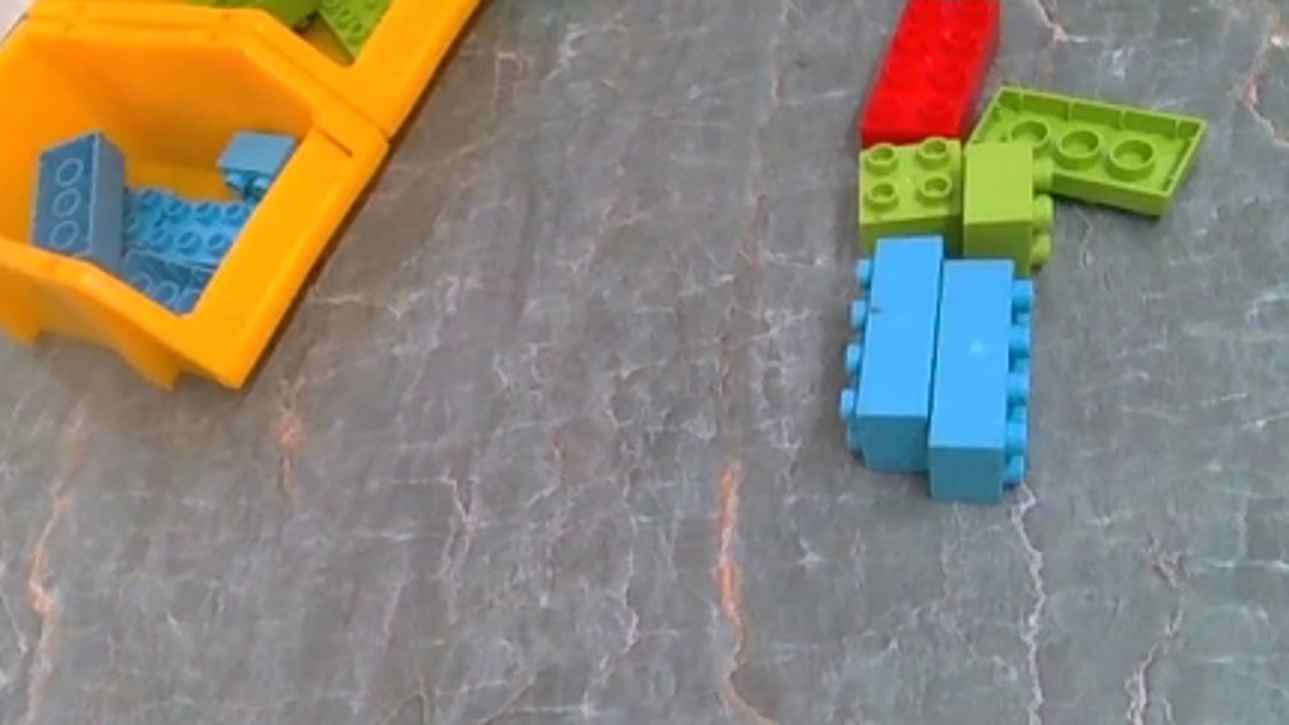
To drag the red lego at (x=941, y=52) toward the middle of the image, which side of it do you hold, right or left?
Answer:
Left
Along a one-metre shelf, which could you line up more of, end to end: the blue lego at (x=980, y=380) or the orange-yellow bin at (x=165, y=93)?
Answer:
The blue lego
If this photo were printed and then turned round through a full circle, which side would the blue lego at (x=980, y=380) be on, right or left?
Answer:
Right
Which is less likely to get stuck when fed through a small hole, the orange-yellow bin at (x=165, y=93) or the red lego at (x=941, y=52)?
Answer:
The red lego
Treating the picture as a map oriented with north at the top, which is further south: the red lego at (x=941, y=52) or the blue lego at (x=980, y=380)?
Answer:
The blue lego
